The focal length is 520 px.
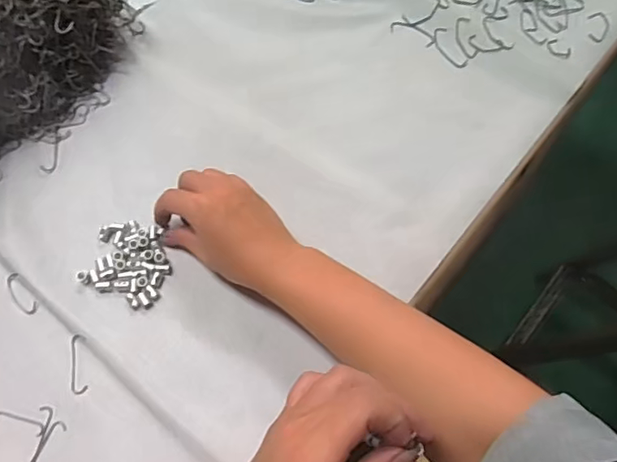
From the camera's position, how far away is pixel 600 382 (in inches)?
47.63

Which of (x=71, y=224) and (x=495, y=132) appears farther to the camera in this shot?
(x=495, y=132)

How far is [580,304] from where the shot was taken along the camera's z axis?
118.4cm

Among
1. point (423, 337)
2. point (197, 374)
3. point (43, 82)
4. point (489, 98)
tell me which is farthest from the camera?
point (489, 98)

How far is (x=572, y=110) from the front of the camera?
1.630ft

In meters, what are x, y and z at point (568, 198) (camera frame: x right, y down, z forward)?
(0.728, -0.090, 1.444)

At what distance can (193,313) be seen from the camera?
1.391 ft

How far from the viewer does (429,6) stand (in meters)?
0.525

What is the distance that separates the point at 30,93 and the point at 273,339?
299 millimetres

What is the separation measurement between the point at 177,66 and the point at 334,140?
0.554 feet

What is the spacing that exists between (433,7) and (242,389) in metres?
0.413

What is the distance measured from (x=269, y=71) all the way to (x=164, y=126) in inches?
4.61

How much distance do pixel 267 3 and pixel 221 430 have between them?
1.351 feet

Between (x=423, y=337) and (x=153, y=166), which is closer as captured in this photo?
(x=423, y=337)

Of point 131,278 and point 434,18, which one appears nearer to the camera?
point 131,278

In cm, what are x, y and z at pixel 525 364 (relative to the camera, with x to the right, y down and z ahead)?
(55.4, 34.0, 131.6)

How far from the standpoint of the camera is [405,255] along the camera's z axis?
1.453 ft

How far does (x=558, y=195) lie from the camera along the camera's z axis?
1.465 metres

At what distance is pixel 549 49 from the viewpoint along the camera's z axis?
519mm

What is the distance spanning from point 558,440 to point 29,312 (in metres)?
0.387

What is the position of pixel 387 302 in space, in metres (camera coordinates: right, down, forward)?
(0.055, 0.050, 0.358)

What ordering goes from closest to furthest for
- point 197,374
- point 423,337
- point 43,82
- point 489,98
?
1. point 423,337
2. point 197,374
3. point 43,82
4. point 489,98

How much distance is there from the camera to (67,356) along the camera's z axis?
40.5 cm
